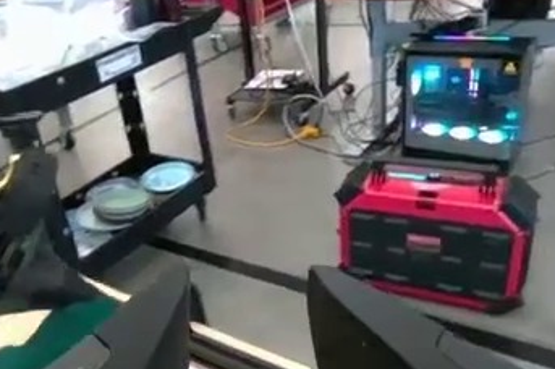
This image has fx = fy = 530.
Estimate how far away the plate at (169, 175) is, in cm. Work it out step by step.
Real size ≈ 21.6 cm
Edges: (143, 185), (193, 169)
Size in pixels = √((193 − 143)² + (185 − 169)²) = 52 px
Distance from the camera = focal length × real size ÷ size in pixels = 530 × 21.6 ÷ 52 = 220.2 cm
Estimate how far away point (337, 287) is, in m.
0.093
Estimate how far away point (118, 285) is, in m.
2.001
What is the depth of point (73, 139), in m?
3.384
